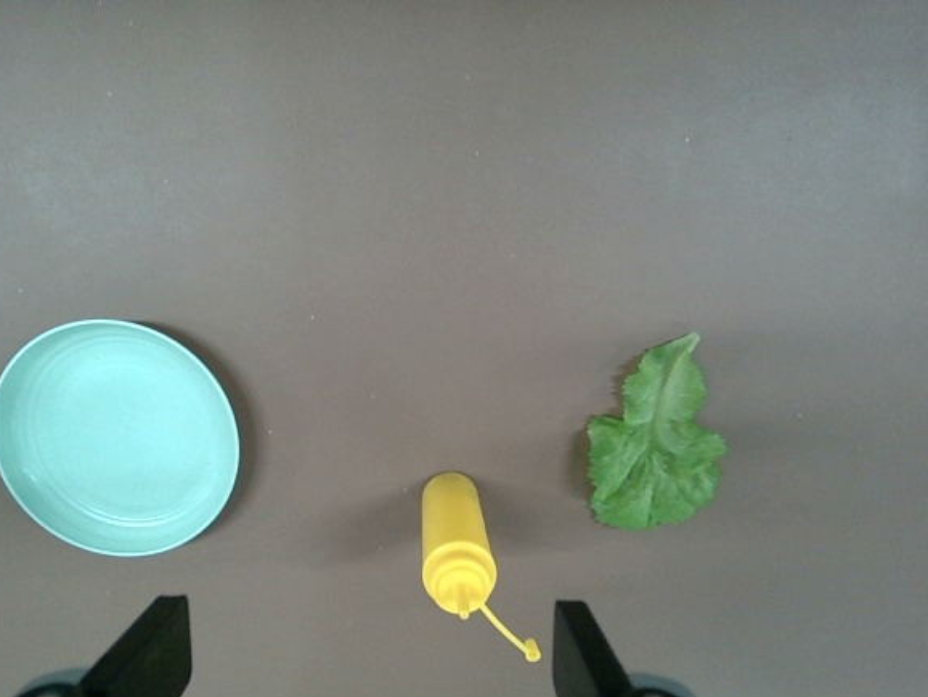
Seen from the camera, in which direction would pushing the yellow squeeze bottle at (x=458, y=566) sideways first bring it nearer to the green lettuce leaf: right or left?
right
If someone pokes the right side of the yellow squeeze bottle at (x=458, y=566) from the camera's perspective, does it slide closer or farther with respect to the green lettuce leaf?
farther
